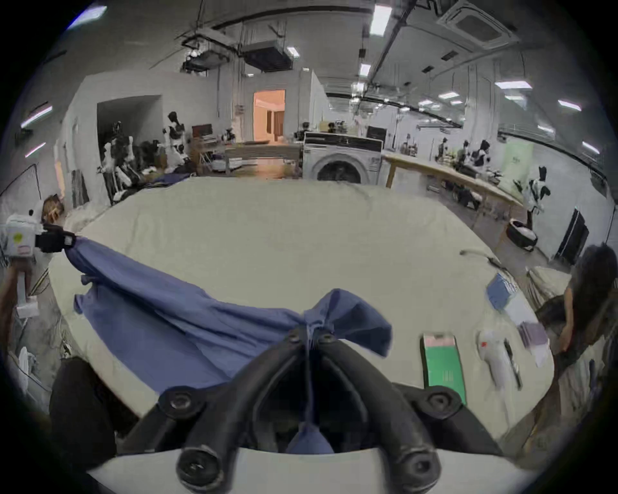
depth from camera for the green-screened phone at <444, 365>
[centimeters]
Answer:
Somewhere near 19.6 cm.
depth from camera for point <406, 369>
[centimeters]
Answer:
Somewhere near 21.0 cm.
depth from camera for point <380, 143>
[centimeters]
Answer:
Somewhere near 113.9 cm.
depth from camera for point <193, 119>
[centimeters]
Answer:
Somewhere near 377.0 cm.
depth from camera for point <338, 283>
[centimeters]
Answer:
Somewhere near 35.5 cm.
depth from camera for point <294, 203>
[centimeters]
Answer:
Somewhere near 68.0 cm.
